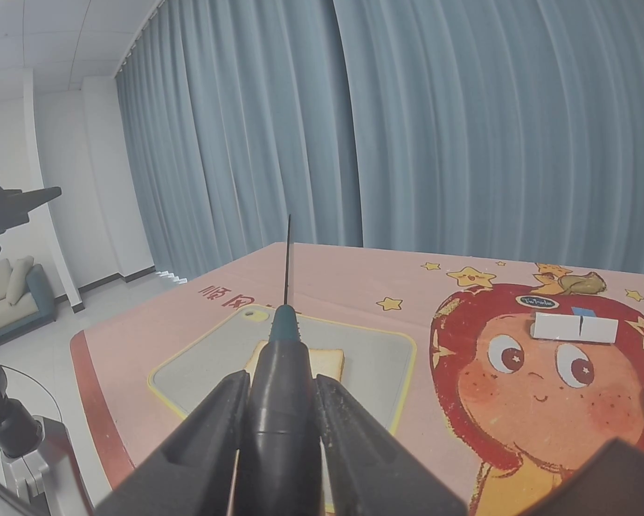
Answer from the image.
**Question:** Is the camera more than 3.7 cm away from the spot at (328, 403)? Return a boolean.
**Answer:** True

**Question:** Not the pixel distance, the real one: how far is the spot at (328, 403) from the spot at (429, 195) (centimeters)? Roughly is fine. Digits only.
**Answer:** 98

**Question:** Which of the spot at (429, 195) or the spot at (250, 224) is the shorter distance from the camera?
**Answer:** spot at (429, 195)

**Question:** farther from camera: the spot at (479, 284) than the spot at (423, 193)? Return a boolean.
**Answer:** False

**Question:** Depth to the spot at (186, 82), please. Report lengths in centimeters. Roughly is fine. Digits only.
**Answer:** 135

